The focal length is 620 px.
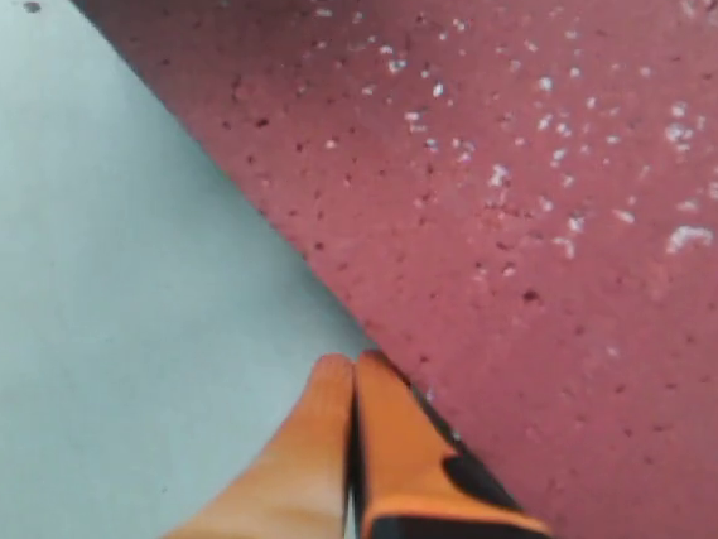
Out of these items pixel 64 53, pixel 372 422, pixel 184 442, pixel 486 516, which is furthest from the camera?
pixel 64 53

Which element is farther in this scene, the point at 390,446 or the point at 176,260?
the point at 176,260

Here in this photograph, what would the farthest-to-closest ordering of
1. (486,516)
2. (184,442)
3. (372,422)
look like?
(184,442)
(372,422)
(486,516)

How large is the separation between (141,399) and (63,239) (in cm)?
5.0

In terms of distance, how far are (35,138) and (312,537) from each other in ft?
0.52

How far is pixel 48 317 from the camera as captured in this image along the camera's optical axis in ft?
0.56

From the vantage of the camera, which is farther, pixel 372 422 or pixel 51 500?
pixel 51 500

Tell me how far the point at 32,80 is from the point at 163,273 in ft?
0.24

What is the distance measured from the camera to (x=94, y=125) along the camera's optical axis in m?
0.18

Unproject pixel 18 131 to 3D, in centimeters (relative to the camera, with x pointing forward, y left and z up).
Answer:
(18.0, 9.9, 4.0)

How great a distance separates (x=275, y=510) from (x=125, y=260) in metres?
0.12

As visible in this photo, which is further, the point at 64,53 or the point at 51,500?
the point at 64,53

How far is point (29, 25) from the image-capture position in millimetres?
185

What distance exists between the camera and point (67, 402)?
0.542 ft

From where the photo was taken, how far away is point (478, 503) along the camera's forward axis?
0.07 metres

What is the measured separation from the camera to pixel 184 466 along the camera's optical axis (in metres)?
0.16

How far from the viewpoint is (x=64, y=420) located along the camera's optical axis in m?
0.16

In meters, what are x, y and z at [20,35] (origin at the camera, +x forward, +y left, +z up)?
(0.185, 0.101, 0.070)

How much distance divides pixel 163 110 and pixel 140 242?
3.8 cm

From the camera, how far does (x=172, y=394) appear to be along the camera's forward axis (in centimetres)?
16.2

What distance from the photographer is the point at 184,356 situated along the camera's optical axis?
6.43 inches

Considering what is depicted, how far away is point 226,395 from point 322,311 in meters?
0.03

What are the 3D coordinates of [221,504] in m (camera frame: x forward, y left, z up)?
(0.071, 0.015, -0.026)
